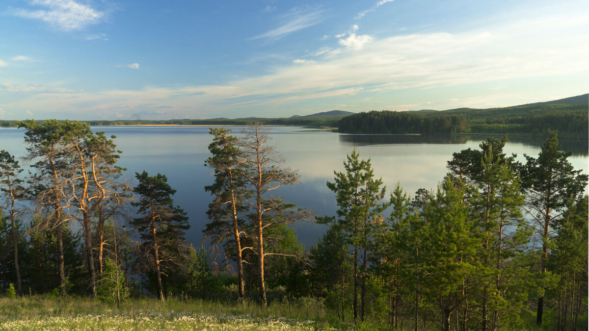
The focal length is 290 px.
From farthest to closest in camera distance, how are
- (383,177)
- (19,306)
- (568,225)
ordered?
(383,177) > (568,225) > (19,306)

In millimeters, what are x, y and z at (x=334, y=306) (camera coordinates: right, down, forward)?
(3022, 10775, 22141)

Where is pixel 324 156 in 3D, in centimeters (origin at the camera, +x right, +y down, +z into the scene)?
(798, -247, 7656)

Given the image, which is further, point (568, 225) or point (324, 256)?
point (324, 256)

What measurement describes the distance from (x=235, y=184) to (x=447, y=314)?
1423cm

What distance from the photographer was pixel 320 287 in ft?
83.4

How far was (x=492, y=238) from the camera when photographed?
50.4 ft

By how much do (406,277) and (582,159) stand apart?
64681 mm

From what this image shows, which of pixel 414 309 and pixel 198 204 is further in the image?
pixel 198 204

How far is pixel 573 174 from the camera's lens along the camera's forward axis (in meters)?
19.4

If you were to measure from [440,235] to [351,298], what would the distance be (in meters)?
9.96

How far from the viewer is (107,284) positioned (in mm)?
19109

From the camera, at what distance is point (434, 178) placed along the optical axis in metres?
49.3

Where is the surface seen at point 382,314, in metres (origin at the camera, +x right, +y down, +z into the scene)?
(6.62, 11.17, 21.73)

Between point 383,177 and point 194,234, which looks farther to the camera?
point 383,177

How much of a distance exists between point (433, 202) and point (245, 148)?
1103 cm

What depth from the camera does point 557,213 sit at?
103 ft

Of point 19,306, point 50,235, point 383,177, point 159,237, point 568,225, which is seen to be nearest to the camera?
point 19,306

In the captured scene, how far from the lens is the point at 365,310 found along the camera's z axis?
22031mm

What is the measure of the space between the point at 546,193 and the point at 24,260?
145 ft

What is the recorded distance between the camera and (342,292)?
20.6m

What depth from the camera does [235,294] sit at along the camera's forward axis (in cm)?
2547

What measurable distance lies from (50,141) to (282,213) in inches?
657
